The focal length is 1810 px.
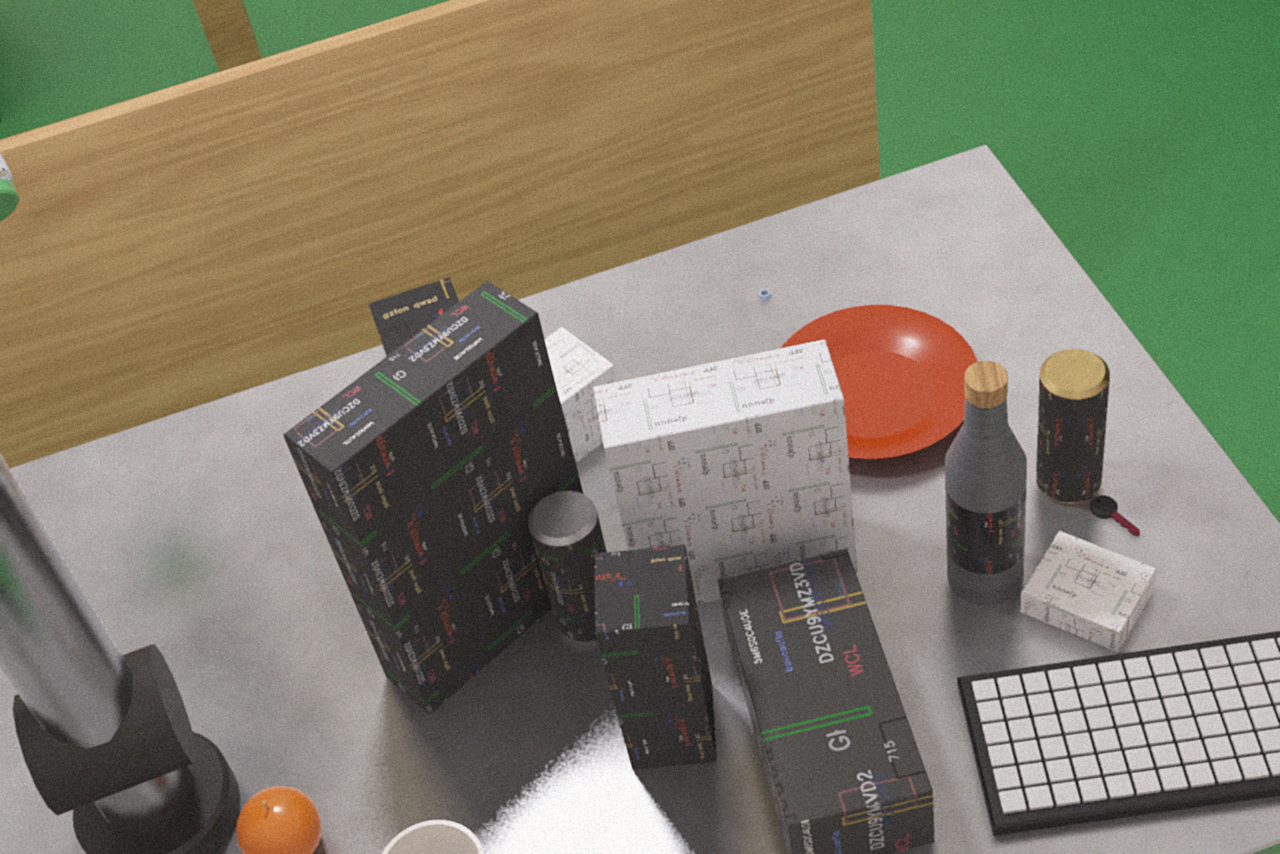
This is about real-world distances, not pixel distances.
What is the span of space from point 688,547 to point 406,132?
0.734 meters

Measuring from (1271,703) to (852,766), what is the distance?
31.7cm

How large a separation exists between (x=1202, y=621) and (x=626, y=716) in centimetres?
45.0

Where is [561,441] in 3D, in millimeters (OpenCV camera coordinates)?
(-60, 11, 1378)

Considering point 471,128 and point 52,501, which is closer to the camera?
point 52,501

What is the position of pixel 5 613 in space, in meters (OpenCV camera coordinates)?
(-0.401, 0.118, 1.144)

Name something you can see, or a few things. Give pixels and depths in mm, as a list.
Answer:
- keyboard [1127, 733]: 1310 mm
- box [442, 490]: 1302 mm

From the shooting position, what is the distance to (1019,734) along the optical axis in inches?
52.04

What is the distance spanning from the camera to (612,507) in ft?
5.059

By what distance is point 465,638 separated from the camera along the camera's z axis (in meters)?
1.410

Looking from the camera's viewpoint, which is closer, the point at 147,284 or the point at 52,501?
the point at 52,501

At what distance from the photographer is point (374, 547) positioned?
50.28 inches

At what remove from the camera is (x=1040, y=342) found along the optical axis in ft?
5.253

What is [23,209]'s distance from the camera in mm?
1857

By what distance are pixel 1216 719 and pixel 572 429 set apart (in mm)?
573

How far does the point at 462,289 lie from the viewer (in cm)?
211.9

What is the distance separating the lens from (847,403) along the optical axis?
157.9 centimetres

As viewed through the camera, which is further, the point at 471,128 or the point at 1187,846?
the point at 471,128
